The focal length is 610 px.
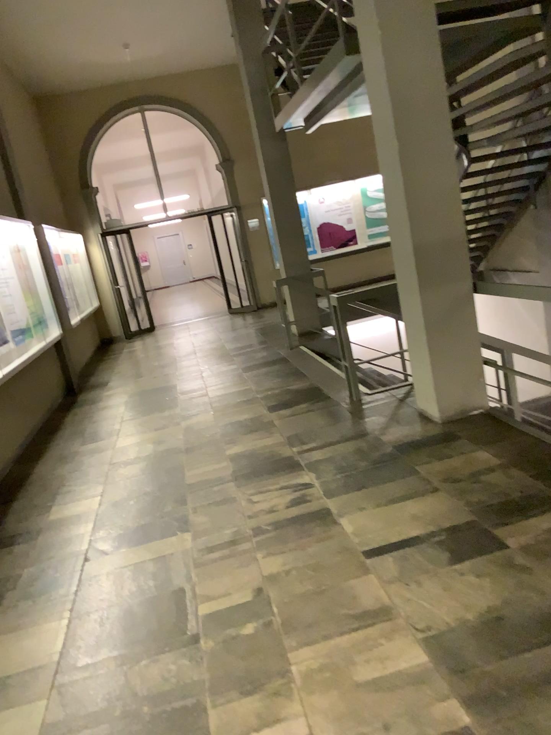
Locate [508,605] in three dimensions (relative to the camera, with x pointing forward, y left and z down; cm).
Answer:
(222, -85, 90)

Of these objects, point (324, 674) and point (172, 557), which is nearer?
point (324, 674)

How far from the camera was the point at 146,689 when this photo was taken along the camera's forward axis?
218 cm

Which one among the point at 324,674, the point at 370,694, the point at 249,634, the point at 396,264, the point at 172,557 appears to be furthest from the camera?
the point at 396,264

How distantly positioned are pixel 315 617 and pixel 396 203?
104 inches

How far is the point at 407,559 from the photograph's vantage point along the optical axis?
104 inches

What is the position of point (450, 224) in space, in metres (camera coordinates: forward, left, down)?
(3.89, -1.13, -0.86)

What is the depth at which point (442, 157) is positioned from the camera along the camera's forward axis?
3.78 meters

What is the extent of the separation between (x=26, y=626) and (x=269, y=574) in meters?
1.13

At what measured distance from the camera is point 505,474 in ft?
10.7

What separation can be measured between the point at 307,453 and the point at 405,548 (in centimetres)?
146

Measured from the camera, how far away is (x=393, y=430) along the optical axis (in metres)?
4.19

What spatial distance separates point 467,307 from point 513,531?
179 cm

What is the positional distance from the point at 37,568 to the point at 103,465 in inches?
55.0

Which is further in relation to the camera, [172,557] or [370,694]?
[172,557]

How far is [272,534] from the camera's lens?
3125 millimetres

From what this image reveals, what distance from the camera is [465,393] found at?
4.19m

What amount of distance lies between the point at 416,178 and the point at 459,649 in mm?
2803

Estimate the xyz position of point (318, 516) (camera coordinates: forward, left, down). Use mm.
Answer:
(3211, -234, 829)

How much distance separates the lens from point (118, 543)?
3.38m

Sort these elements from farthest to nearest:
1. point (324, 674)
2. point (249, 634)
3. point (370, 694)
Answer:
1. point (249, 634)
2. point (324, 674)
3. point (370, 694)

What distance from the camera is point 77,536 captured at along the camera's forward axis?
358 centimetres

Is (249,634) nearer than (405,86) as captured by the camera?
Yes
